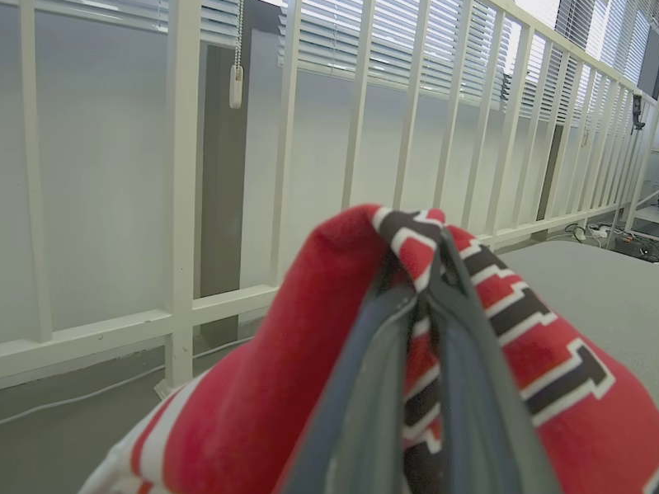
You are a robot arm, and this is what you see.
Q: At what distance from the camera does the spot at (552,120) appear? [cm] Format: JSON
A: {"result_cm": 195.6}
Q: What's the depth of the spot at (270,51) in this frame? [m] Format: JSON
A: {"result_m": 0.934}
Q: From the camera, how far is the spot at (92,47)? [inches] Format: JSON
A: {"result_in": 31.2}
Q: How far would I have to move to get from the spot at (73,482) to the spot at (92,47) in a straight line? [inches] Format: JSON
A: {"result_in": 28.9}
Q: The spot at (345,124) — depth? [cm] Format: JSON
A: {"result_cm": 118.0}
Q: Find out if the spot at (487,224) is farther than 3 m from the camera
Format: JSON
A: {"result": false}
